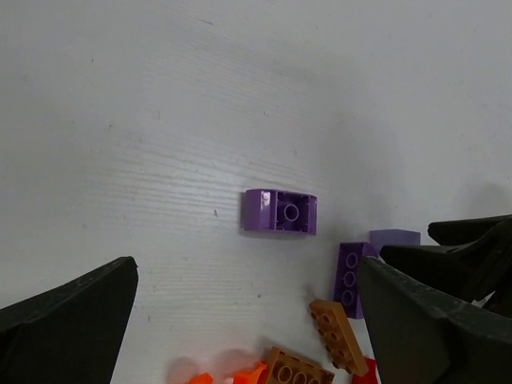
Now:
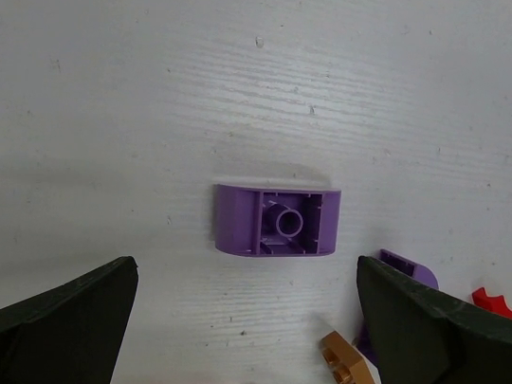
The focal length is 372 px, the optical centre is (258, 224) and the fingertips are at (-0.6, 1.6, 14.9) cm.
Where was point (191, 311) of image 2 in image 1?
[227, 277]
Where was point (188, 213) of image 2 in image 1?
[227, 208]
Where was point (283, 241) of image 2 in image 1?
[289, 223]
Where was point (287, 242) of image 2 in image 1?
[291, 223]
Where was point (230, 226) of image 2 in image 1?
[257, 212]
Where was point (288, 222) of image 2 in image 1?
[290, 212]
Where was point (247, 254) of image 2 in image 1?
[268, 231]
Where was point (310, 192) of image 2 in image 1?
[302, 194]
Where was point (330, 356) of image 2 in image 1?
[317, 314]
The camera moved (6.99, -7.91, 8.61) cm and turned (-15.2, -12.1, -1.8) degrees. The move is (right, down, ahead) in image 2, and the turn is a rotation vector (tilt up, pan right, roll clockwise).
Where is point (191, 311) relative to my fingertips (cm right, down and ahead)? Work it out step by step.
Same point in image 1: (227, 277)
Lens distortion: small
Without the rotation = (227, 277) rotated by (15.2, 12.1, 1.8) degrees = (306, 178)
Shift in y = 178 - 311 = -133 px
Pixels from centre = 178 - 224 = -46 px
Depth = (focal length × move down - pixels from centre × move ahead) / shift = (372 × (-7.91) - (-46) × 8.61) / (-133) = (-2942.52 - (-396.06)) / (-133) = -2546.46 / (-133) = 19.1 cm
Right of the camera = (x - centre x) × depth / focal length = (191 - 258) × 19.1 / 372 = -3.4 cm
Down from the camera = (y - centre y) × depth / focal length = (311 - 224) × 19.1 / 372 = 4.5 cm
From the fingertips = (right, down, depth) - fingertips = (-3.4, 4.5, 19.1) - (-0.6, 1.6, 14.9) = (-2.8, 2.9, 4.2) cm
Between the fingers? no
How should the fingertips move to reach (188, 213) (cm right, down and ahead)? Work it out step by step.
Same point in image 1: (227, 208)
Lens distortion: small
Without the rotation = (227, 208) rotated by (15.2, 12.1, 1.8) degrees = (309, 105)
Shift in x = 309 - 188 = 121 px
Pixels from centre = 309 - 258 = 51 px
Depth = (focal length × move right - pixels from centre × move ahead) / shift = (372 × 6.99 - 51 × 8.61) / 121 = (2600.28 - 439.11) / 121 = 2161.17 / 121 = 17.9 cm
Right of the camera = (x - centre x) × depth / focal length = (188 - 258) × 17.9 / 372 = -3.4 cm
Down from the camera = (y - centre y) × depth / focal length = (213 - 224) × 17.9 / 372 = -0.5 cm
From the fingertips = (right, down, depth) - fingertips = (-3.4, -0.5, 17.9) - (-0.6, 1.6, 14.9) = (-2.8, -2.1, 3.0) cm
Between the fingers? no
